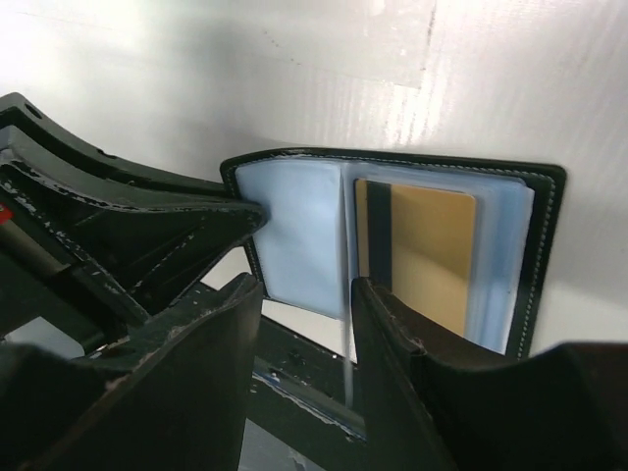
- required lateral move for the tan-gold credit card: right
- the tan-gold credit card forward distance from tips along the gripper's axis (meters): 0.027
